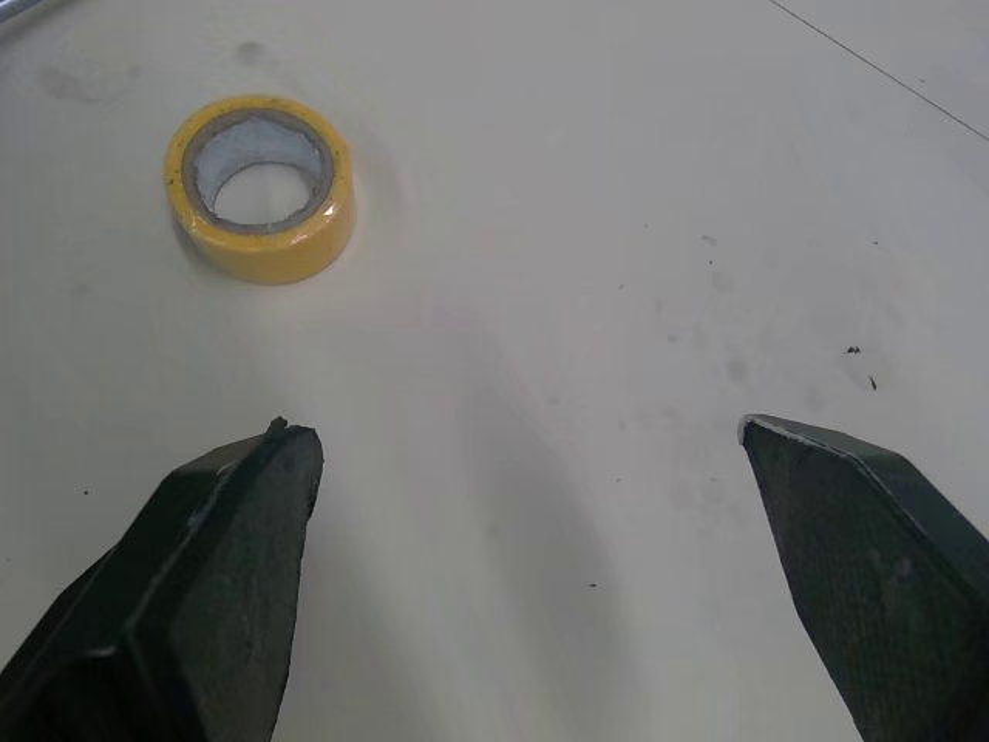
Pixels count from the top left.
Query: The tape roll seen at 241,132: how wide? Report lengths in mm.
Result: ~41 mm
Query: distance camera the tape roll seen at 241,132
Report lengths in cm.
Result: ~14.7 cm
